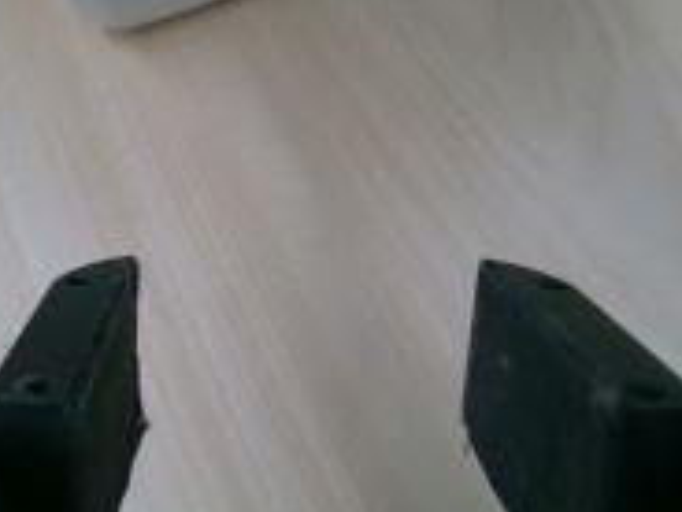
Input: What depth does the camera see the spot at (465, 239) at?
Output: ~19.2 cm
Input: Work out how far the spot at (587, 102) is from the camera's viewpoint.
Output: ~20.3 cm
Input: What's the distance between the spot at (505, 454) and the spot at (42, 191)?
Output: ~14.7 cm
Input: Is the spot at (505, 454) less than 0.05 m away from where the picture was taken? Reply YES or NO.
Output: NO
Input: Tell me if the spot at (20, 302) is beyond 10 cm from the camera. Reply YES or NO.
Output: YES
